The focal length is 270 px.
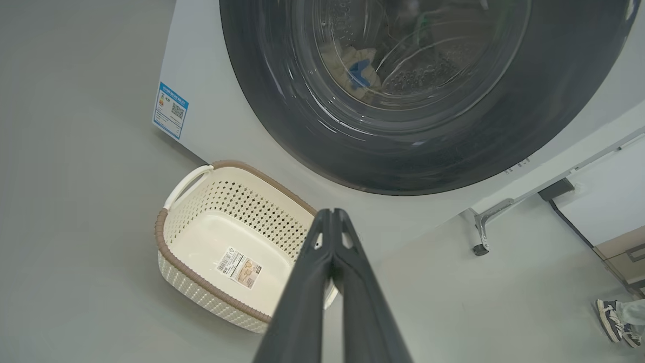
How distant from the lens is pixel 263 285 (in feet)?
1.749

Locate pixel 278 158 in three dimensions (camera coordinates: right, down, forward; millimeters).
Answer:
(-88, -46, 532)

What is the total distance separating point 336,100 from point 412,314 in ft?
2.025

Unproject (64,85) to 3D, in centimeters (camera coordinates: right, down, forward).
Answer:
(-56.2, -20.9, 55.8)

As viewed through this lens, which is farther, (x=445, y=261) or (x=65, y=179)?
(x=445, y=261)

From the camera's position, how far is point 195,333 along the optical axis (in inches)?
17.12

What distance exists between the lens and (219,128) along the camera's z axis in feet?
1.753

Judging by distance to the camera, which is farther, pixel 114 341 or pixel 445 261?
pixel 445 261

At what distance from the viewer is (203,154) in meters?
0.594

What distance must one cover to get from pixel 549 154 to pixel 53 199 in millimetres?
792

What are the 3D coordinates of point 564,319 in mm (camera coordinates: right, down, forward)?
(1284, 734, 1309)

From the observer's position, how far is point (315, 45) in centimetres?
43.2

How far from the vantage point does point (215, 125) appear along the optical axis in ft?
1.754

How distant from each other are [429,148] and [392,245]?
10.05 inches

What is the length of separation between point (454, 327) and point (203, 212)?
0.791m

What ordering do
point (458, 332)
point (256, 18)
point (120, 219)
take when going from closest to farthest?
1. point (256, 18)
2. point (120, 219)
3. point (458, 332)

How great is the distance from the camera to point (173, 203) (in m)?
0.405

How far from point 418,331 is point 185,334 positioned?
1.878ft

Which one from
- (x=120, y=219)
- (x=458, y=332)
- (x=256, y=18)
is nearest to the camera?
(x=256, y=18)

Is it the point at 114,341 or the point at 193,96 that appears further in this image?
the point at 193,96

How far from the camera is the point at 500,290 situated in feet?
3.567

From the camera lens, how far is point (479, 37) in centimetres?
34.4

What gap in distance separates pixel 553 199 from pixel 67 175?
426.9 centimetres
